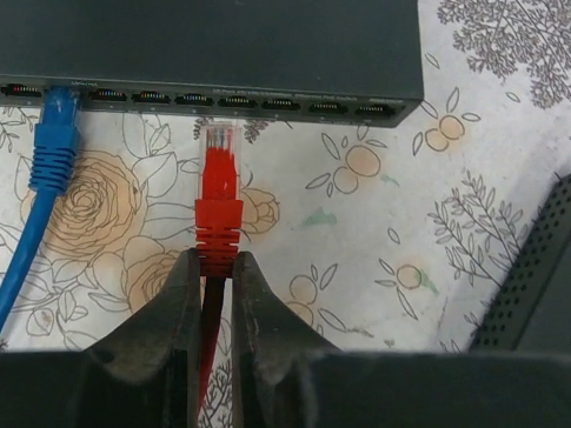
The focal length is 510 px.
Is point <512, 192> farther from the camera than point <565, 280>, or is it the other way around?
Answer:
point <512, 192>
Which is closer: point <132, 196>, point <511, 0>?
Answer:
point <132, 196>
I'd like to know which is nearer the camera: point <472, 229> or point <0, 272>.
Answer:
point <0, 272>
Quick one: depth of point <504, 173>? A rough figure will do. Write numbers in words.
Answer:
eight inches
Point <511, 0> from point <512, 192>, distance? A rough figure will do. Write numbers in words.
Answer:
three inches
